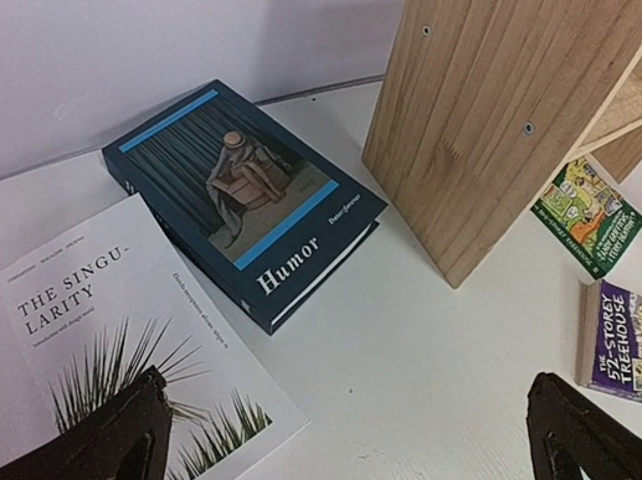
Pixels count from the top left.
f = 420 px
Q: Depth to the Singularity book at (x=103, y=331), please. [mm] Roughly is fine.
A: 297
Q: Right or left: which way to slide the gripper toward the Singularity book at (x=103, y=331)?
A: left
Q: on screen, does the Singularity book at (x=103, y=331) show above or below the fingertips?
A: above
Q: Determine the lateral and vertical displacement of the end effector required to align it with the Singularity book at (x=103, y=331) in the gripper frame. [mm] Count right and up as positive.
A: -207, -149
